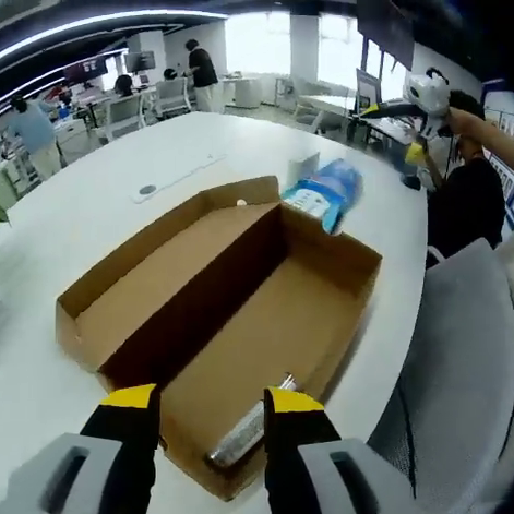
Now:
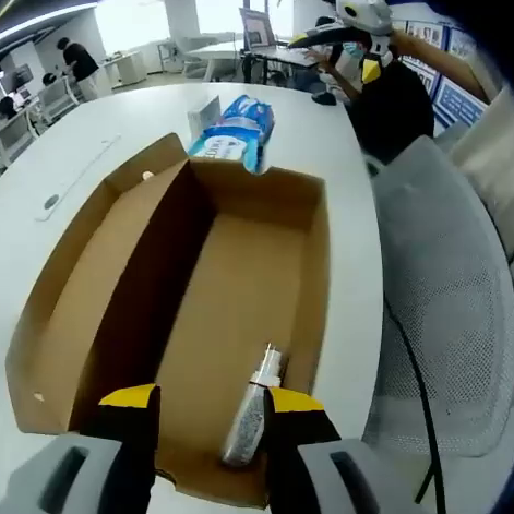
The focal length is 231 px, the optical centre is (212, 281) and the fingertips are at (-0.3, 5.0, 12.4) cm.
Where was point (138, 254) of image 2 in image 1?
[213, 265]
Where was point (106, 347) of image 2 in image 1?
[153, 327]
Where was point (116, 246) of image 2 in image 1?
[199, 250]
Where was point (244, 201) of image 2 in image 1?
[313, 253]
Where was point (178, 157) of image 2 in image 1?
[272, 198]
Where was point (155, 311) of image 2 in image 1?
[208, 315]
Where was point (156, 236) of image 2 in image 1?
[233, 255]
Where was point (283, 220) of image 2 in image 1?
[338, 280]
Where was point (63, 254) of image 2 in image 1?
[147, 239]
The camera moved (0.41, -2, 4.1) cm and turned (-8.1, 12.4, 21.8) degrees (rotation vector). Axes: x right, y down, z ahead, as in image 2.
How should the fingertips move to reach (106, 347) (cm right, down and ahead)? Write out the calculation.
In image 1: (153, 327)
Lens distortion: too large to triangulate
Depth by eye ≈ 16.4 cm
Right of the camera ≈ -8.4 cm
Down from the camera ≈ 5.2 cm
Offset = (right, down, depth) − fingertips = (-8.4, 5.2, 16.4) − (-0.3, 5.0, 12.4) = (-8.1, 0.2, 4.0) cm
If I closed now, would that point be between the fingertips? no
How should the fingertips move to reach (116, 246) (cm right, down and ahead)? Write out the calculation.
In image 1: (199, 250)
Lens distortion: too large to triangulate
Depth by eye ≈ 21.2 cm
Right of the camera ≈ -9.5 cm
Down from the camera ≈ -3.6 cm
Offset = (right, down, depth) − fingertips = (-9.5, -3.6, 21.2) − (-0.3, 5.0, 12.4) = (-9.2, -8.6, 8.8) cm
If I closed now, would that point be between the fingertips? no
